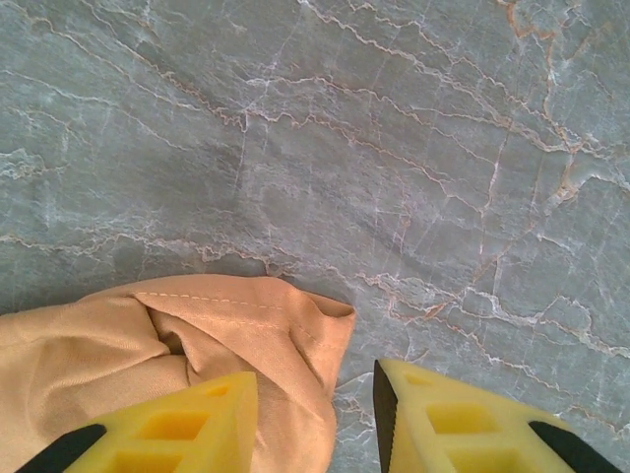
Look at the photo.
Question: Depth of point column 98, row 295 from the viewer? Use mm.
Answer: 119 mm from the camera.

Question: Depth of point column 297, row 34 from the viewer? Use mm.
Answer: 128 mm from the camera.

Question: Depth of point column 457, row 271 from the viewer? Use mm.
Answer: 159 mm from the camera.

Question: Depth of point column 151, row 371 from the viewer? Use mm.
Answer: 123 mm from the camera.

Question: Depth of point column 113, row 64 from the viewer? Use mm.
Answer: 114 mm from the camera.

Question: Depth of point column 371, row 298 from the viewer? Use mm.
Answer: 150 mm from the camera.

